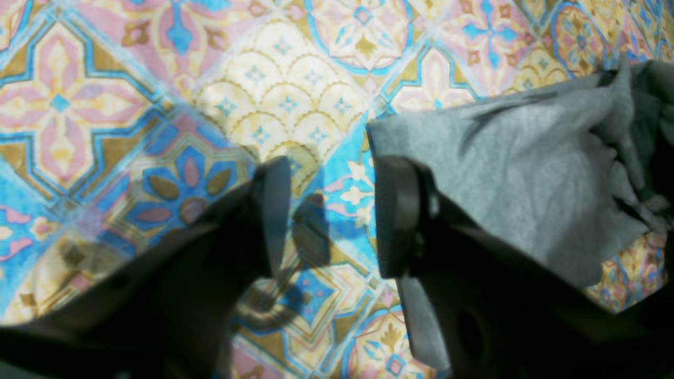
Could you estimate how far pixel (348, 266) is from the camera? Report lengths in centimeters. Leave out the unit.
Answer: 20.2
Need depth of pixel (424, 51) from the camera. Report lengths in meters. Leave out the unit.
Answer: 0.226
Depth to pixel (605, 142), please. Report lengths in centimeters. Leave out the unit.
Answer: 28.4
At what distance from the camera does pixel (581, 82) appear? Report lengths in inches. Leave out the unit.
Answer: 10.9
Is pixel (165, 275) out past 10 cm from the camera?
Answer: no
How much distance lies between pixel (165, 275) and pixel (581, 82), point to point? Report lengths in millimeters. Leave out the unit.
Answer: 368
